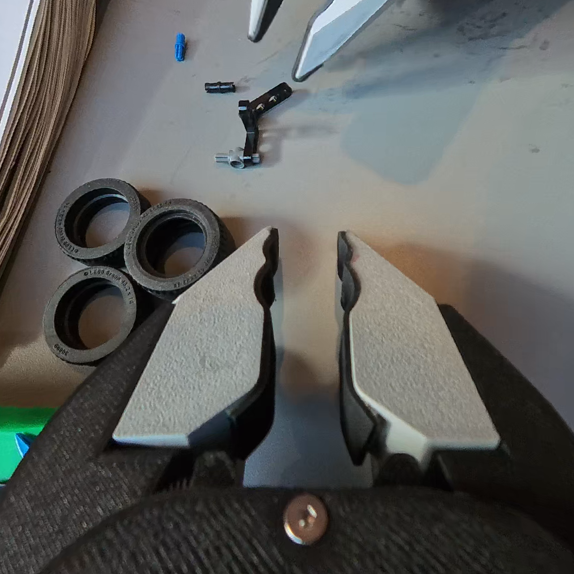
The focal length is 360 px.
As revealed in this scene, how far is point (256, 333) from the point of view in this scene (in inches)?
3.40

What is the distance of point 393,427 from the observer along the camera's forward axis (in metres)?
0.066

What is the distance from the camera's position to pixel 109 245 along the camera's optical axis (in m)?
0.166

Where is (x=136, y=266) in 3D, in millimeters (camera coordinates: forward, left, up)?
(152, 61, 9)

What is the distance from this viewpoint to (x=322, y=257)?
0.538 feet

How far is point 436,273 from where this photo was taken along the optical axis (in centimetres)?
15.4

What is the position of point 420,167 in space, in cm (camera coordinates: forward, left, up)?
(16.8, -6.5, 5.8)

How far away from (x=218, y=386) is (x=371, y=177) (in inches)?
5.23

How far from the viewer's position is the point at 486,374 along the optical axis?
7.4cm

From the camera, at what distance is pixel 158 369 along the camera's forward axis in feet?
0.260

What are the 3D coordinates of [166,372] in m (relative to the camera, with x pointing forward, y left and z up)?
(0.079, 0.025, -0.018)

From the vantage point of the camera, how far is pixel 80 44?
213 mm

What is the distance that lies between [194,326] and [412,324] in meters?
0.053

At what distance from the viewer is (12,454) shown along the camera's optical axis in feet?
0.523

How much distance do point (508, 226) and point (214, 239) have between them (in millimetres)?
129
